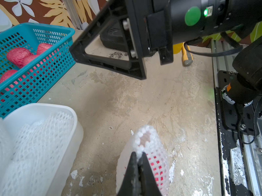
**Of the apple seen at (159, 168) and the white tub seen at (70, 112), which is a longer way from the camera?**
The white tub is further away.

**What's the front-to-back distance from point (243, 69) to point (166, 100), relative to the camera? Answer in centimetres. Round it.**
Around 10cm, I think.

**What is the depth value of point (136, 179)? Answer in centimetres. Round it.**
That's 7cm.

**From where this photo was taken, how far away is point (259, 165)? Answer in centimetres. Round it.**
It's 21cm away.

